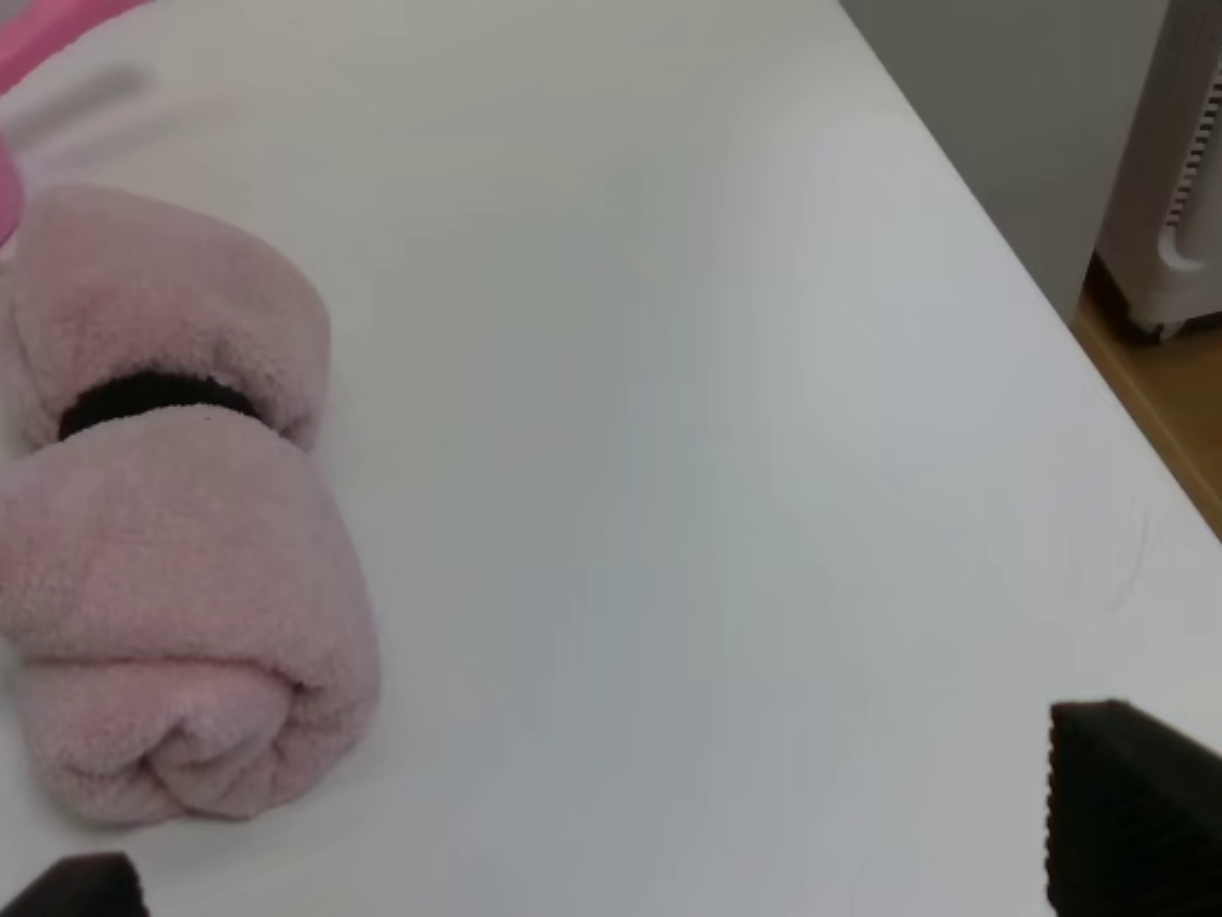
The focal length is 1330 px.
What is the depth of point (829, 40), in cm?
56.0
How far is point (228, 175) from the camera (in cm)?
51.2
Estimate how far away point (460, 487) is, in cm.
42.0
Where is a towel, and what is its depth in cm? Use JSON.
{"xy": [173, 591], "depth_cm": 32.7}
